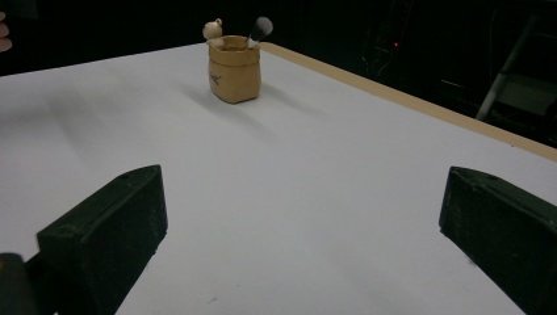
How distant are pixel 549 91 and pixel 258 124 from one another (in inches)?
60.64

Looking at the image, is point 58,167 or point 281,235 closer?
point 281,235

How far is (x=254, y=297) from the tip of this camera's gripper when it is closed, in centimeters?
12.3

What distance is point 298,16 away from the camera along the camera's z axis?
5.017 ft

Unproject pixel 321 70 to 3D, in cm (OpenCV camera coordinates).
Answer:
(9.1, -18.4, 60.3)

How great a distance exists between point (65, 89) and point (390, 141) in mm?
481

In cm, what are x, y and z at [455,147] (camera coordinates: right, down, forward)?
(21.8, -1.2, 35.0)

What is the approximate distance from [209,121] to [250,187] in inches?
5.44

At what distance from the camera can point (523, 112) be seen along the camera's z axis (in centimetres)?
154.6

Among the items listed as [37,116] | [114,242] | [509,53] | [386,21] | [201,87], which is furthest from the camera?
[386,21]

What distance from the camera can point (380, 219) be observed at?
25.2cm

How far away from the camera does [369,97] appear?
1.499ft

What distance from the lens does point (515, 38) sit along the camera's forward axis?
1438mm

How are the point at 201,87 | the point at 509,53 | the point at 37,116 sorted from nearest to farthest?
the point at 37,116
the point at 201,87
the point at 509,53

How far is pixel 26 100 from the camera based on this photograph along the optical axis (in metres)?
0.403

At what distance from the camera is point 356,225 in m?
0.247

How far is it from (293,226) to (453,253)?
0.130 metres

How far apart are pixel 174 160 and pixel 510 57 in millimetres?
1567

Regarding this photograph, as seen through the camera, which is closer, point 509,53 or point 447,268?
point 447,268

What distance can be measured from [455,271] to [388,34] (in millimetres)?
1862

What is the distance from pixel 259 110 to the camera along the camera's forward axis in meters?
0.407

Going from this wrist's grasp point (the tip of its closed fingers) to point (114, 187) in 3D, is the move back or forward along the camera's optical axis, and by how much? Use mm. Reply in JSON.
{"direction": "back", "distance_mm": 37}

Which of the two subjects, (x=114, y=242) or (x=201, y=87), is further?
(x=201, y=87)

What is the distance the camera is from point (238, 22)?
114.1 centimetres

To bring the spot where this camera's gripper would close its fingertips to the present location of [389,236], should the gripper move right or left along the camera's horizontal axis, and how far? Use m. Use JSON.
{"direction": "right", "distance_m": 0.084}

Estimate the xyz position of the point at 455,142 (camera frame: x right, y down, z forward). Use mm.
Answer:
(224, -19, 359)

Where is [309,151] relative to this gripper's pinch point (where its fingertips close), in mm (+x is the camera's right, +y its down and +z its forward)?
(28, -13, 219)
